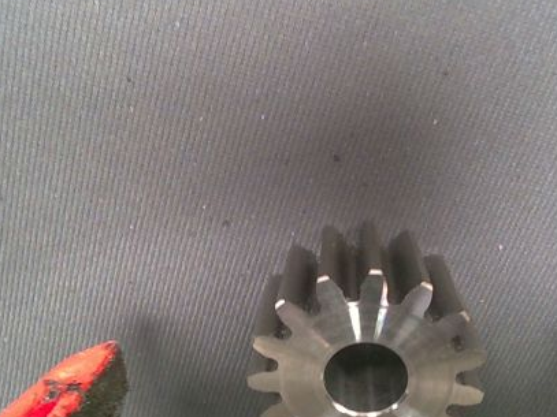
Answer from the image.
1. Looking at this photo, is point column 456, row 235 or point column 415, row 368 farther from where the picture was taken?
That would be point column 456, row 235.
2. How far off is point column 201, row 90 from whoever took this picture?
That's 0.103 meters.
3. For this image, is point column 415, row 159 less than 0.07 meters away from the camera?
no
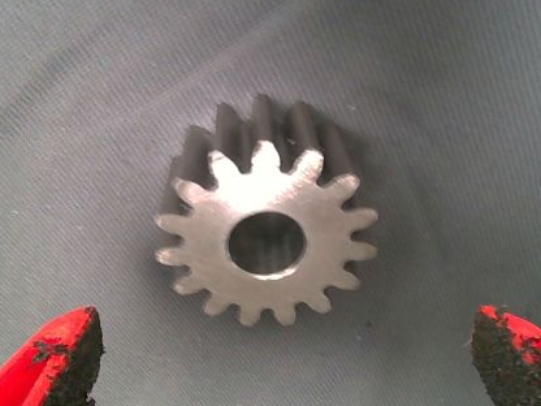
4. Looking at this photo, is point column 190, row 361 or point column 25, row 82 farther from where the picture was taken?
That would be point column 190, row 361.
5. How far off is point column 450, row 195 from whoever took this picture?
That's 0.118 meters.
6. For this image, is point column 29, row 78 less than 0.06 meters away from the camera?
no
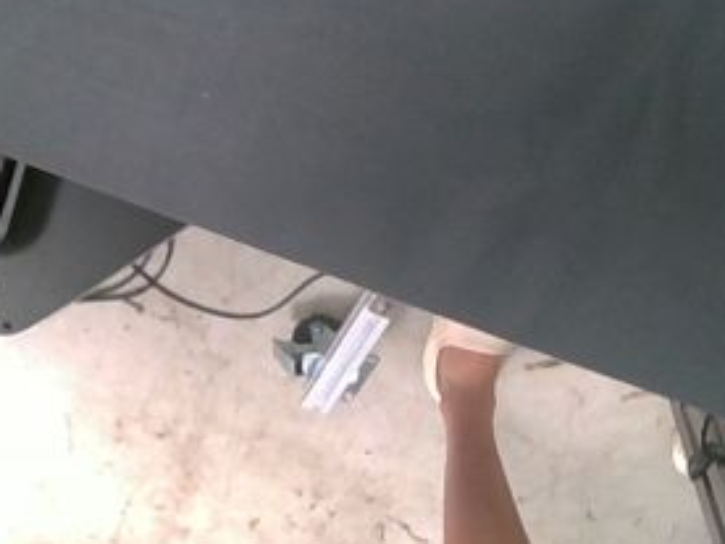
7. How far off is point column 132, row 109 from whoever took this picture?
That's 0.255 meters.
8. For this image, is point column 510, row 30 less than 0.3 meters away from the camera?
yes
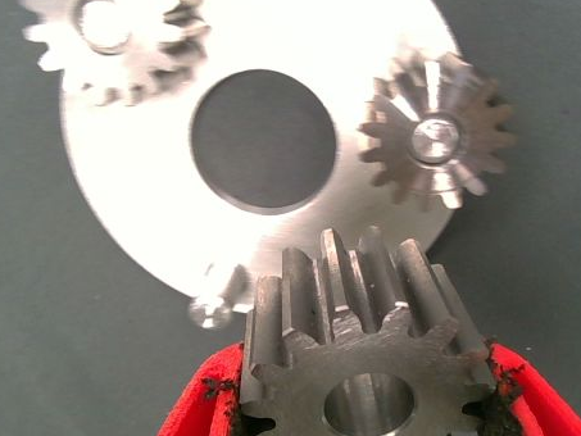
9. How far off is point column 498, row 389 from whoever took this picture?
That's 0.075 meters.
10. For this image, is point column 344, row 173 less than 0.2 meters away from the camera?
yes
